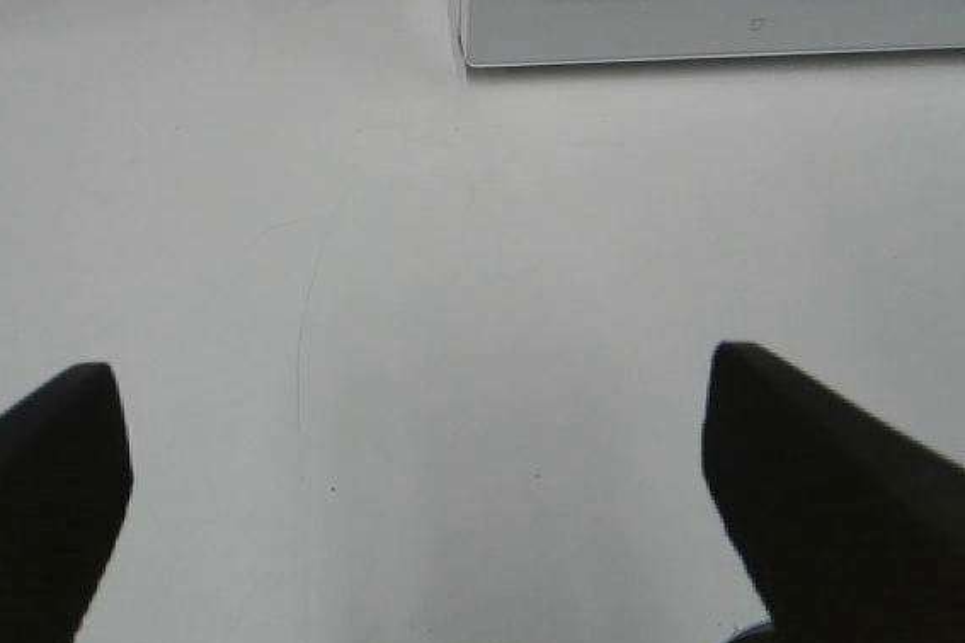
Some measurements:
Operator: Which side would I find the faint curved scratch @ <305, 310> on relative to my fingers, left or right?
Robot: left
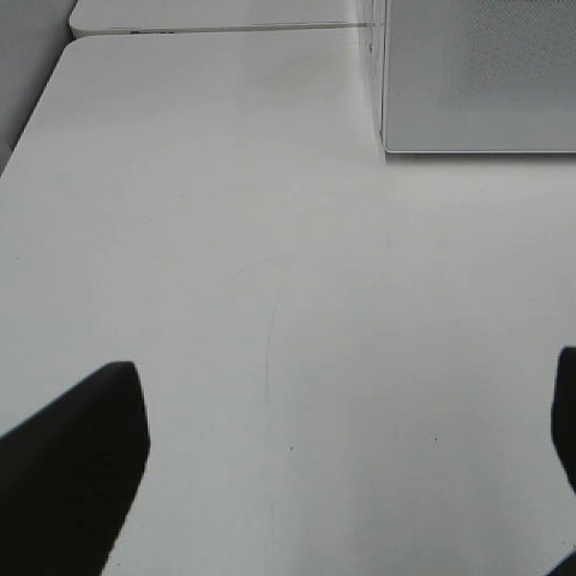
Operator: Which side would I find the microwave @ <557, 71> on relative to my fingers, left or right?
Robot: right
